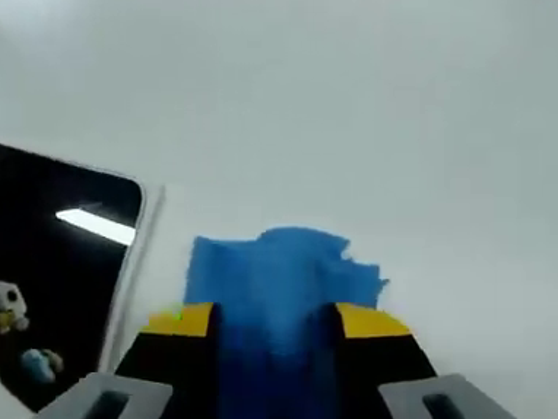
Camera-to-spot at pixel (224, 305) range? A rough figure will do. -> roughly 5 inches
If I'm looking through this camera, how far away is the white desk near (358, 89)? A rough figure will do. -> roughly 7 inches
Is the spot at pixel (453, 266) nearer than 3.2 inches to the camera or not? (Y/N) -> N
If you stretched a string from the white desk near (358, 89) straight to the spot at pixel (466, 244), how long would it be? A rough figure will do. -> roughly 4 inches
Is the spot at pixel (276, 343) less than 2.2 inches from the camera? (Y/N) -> N
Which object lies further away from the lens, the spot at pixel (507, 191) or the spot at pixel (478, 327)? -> the spot at pixel (507, 191)
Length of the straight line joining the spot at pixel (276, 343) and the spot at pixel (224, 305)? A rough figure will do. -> roughly 1 inch
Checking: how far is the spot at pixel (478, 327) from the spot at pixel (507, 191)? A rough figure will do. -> roughly 3 inches
